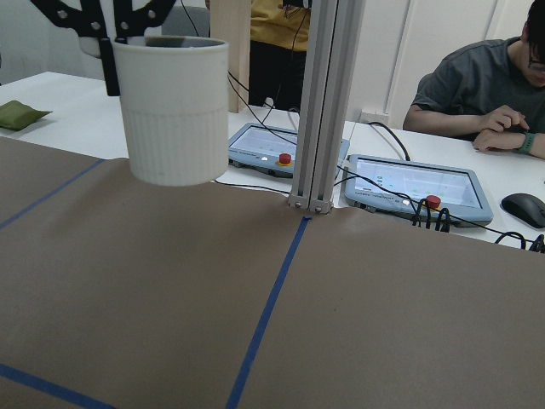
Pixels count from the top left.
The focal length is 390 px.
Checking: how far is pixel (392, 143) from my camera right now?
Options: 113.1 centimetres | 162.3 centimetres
113.1 centimetres
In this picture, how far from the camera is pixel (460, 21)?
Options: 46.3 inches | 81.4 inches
81.4 inches
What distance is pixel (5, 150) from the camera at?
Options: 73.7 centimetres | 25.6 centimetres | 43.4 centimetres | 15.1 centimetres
73.7 centimetres
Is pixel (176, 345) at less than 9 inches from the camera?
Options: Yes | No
No
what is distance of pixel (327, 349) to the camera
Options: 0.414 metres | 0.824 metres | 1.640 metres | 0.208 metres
0.414 metres
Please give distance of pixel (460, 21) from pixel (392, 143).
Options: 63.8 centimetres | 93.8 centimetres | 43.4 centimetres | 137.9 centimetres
137.9 centimetres
